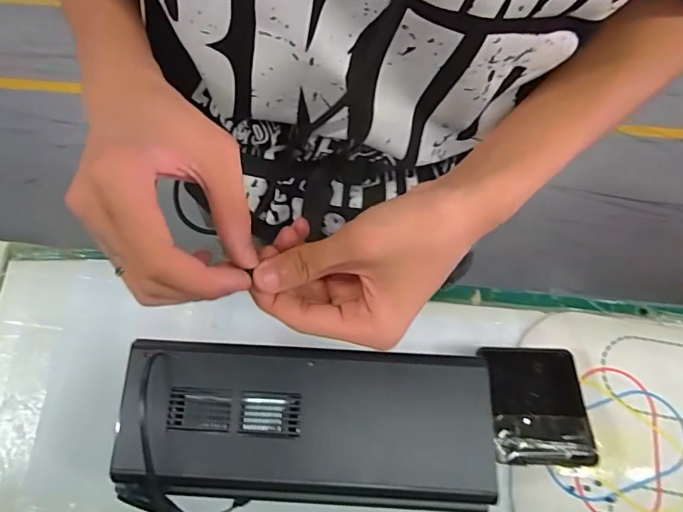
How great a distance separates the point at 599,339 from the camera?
2.370 feet

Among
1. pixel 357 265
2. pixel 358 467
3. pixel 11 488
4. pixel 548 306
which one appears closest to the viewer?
pixel 357 265

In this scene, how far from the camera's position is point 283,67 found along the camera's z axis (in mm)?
280

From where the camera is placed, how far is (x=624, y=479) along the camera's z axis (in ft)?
2.141

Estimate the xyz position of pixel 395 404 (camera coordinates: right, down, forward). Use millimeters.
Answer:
(50, 145, 483)

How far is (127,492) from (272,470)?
0.129 m

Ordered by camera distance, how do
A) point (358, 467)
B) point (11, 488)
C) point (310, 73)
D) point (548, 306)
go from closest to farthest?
point (310, 73), point (358, 467), point (11, 488), point (548, 306)

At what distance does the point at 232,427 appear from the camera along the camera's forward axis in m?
0.450

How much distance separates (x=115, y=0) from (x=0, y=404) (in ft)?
1.915

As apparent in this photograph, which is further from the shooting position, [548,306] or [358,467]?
[548,306]

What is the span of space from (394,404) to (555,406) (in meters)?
0.259

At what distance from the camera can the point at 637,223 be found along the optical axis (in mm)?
1951

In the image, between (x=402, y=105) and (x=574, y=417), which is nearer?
(x=402, y=105)

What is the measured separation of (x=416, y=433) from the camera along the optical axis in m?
0.471

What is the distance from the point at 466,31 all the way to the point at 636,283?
1796 mm

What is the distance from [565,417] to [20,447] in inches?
27.05

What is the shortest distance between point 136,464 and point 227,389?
10.3cm

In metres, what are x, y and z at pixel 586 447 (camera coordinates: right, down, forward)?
(0.279, 0.222, 0.599)

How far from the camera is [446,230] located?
255 millimetres

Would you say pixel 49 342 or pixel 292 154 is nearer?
pixel 292 154

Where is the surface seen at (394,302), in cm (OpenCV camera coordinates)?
(2.6, 2.4, 25.7)

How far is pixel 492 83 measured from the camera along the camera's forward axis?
288 mm

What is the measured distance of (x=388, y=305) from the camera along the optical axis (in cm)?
25.7
